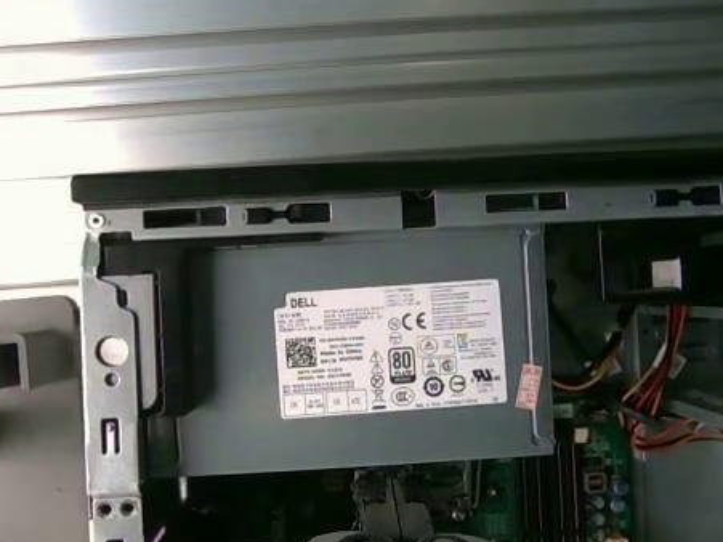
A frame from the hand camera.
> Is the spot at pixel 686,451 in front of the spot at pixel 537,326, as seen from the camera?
no
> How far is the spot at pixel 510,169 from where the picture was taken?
20.9 cm
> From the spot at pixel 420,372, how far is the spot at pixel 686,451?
23.9 cm
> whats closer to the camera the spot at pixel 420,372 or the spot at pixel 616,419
the spot at pixel 420,372
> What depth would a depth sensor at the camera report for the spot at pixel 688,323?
36.7 cm
